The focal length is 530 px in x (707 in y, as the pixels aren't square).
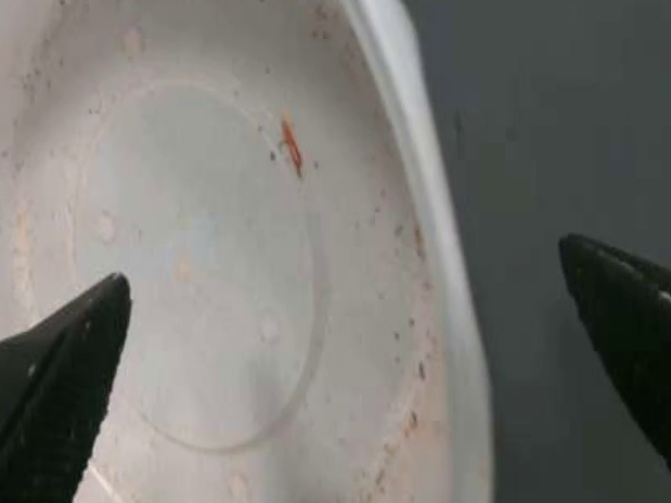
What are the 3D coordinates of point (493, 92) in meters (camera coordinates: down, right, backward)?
(-0.039, 0.051, -0.175)

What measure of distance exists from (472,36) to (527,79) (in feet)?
0.066

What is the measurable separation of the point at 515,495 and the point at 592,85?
0.111m

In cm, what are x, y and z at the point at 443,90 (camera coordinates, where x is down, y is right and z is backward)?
(-4.0, 3.6, -17.9)

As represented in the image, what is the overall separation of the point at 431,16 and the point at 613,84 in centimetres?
5.6

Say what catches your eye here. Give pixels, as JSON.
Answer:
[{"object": "bowl", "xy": [189, 263]}]

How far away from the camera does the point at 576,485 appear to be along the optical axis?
0.194m

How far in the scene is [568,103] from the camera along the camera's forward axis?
169 millimetres

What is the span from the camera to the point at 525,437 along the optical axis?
0.196 meters

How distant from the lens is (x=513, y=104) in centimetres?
17.4

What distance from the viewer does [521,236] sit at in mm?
182

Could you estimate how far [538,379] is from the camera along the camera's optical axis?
7.49 inches

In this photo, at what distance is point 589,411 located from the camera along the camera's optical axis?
188 mm

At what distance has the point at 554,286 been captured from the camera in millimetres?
182
